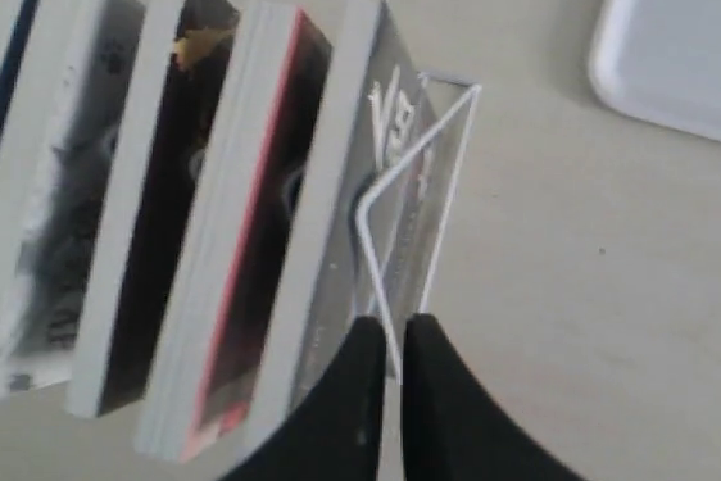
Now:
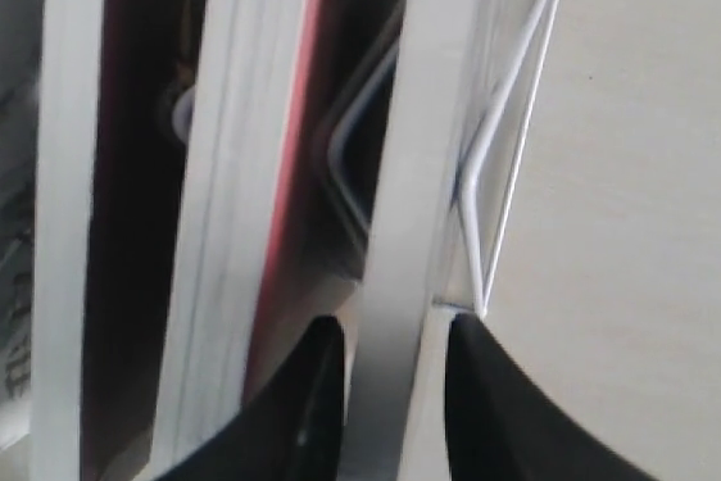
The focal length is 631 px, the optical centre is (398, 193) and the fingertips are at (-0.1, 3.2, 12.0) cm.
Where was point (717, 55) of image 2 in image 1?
[581, 186]
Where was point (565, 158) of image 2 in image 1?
[473, 256]
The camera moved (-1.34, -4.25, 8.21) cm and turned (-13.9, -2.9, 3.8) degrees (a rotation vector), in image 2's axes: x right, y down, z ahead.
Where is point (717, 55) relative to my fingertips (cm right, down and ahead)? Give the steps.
Same point in image 1: (581, 186)
Lens distortion: small
Corrected for the turn = (581, 186) rotated by (13.9, 2.9, -3.8) degrees = (617, 14)
Disparity in x = 617 - 717 = -100 px
Pixels from centre = 617 - 398 = 219 px
Depth = (focal length * move right - pixels from centre * move ahead) / disparity = (631 * (-1.34) - 219 * 8.21) / (-100) = (-845.54 - 1797.99) / (-100) = -2643.53 / (-100) = 26.4 cm
Right of the camera = (x - centre x) * depth / focal length = (717 - 398) * 26.4 / 631 = 13.3 cm
Down from the camera = (y - centre y) * depth / focal length = (55 - 193) * 26.4 / 631 = -5.8 cm
From the fingertips = (right, down, depth) - fingertips = (13.3, -5.8, 26.4) - (-0.1, 3.2, 12.0) = (13.4, -9.0, 14.4) cm
If I closed now, would that point be between the fingertips? no
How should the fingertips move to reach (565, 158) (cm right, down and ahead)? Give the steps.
Same point in image 1: (473, 256)
Lens distortion: small
Corrected for the turn = (473, 256) rotated by (13.9, 2.9, -3.8) degrees = (505, 96)
Disparity in y = 96 - 158 = -62 px
Pixels from centre = 96 - 193 = -97 px
Depth = (focal length * move down - pixels from centre * move ahead) / disparity = (631 * (-4.25) - (-97) * 8.21) / (-62) = (-2681.75 - (-796.37)) / (-62) = -1885.38 / (-62) = 30.4 cm
Right of the camera = (x - centre x) * depth / focal length = (565 - 398) * 30.4 / 631 = 8.0 cm
Down from the camera = (y - centre y) * depth / focal length = (158 - 193) * 30.4 / 631 = -1.7 cm
From the fingertips = (right, down, depth) - fingertips = (8.0, -1.7, 30.4) - (-0.1, 3.2, 12.0) = (8.1, -4.9, 18.4) cm
If I closed now, would that point be between the fingertips? no
